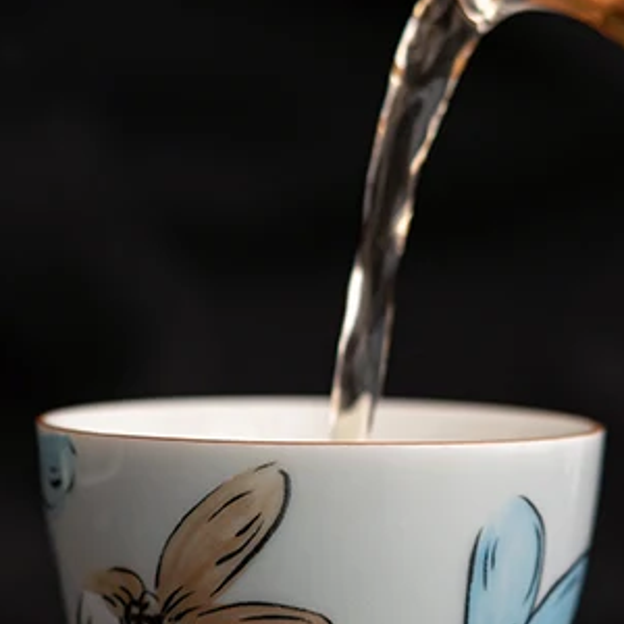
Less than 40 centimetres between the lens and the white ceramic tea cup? no
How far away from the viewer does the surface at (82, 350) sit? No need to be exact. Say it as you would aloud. sixty-five centimetres
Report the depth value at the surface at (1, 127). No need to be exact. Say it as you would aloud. sixty-four centimetres
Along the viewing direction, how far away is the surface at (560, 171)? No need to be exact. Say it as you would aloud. sixty-five centimetres
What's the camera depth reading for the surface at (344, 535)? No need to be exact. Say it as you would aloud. forty-nine centimetres
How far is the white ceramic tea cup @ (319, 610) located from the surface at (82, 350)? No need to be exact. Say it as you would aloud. seventeen centimetres
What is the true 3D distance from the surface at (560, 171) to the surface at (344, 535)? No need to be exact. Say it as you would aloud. seventeen centimetres
